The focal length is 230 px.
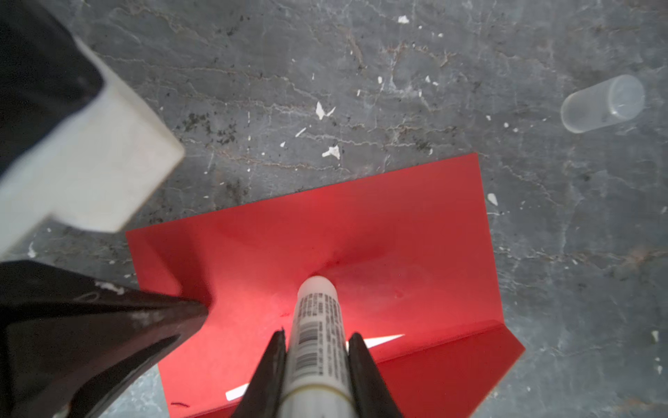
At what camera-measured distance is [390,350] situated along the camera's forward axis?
151 millimetres

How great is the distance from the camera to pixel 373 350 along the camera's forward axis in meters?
0.150

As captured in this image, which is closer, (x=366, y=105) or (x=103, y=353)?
(x=103, y=353)

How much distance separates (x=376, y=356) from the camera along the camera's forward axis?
15.0 centimetres

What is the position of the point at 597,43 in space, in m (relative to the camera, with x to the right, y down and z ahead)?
(0.191, -0.106, 0.161)

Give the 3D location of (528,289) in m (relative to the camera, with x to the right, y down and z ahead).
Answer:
(0.144, 0.052, 0.161)

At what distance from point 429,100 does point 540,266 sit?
132 mm

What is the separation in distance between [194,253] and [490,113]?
20.7cm

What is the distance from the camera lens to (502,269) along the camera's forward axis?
0.158 metres

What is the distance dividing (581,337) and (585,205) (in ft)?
0.286

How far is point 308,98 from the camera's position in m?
0.144

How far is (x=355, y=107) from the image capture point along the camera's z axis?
146mm

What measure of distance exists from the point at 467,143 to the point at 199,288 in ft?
0.624

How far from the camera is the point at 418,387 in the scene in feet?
0.433

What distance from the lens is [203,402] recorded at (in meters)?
0.141

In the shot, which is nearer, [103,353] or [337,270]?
[103,353]

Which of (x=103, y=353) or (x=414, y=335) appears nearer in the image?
(x=103, y=353)

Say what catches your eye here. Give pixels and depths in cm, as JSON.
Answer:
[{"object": "glue stick", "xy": [317, 300], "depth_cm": 11.2}]
